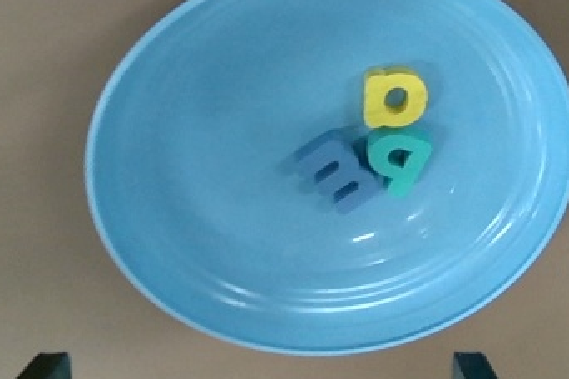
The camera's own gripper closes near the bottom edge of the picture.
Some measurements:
For a straight-on approach to the blue plate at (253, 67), what lateral and vertical repositioning does the gripper need first (inches)? Round it. -> Move 0 in to the left and 3 in up.
how far in front of the tool tip is the blue plate, along the approach
Answer in inches. Round it. -> 4 in or so.
